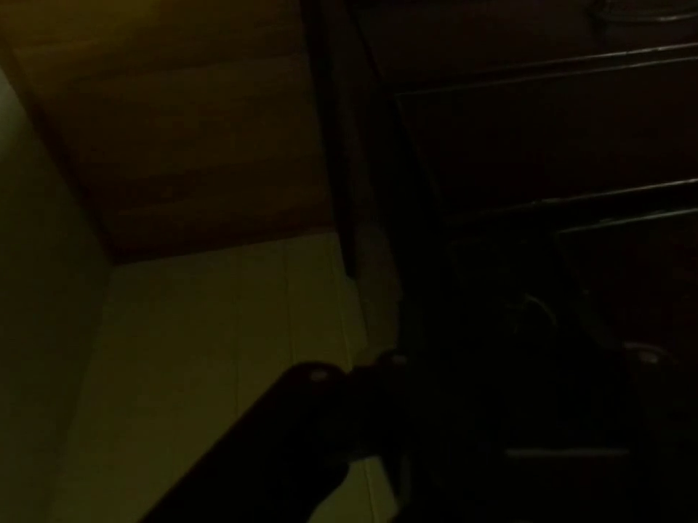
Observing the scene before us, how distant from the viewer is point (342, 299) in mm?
938

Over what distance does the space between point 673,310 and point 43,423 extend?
77.1cm

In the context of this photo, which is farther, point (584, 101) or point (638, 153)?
point (584, 101)

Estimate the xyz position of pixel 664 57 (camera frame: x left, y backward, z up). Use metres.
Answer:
(-0.203, -0.328, 0.132)

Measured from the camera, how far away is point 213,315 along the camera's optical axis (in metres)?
0.935

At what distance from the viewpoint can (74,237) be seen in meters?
0.908

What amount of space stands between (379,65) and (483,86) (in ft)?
0.240

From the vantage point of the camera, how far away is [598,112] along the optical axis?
0.282 metres

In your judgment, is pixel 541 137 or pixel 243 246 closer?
pixel 541 137

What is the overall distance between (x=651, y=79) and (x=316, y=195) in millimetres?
746

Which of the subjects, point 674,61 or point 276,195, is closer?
point 674,61

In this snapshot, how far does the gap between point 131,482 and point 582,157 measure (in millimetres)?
706

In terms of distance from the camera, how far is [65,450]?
0.765m

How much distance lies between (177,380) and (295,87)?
495 mm

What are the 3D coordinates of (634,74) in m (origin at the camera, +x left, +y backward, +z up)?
(-0.175, -0.314, 0.115)

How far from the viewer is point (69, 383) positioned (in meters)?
0.806

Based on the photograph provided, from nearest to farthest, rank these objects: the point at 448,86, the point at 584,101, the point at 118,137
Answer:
1. the point at 584,101
2. the point at 448,86
3. the point at 118,137

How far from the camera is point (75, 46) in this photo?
31.21 inches

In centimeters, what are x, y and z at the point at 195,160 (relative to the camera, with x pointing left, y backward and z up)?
(25.8, -93.5, 17.2)

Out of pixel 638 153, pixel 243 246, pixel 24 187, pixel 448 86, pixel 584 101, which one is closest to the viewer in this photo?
pixel 638 153

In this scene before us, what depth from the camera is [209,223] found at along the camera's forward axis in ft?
3.370

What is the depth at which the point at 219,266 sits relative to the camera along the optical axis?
3.372 ft

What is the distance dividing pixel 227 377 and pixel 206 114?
419 millimetres
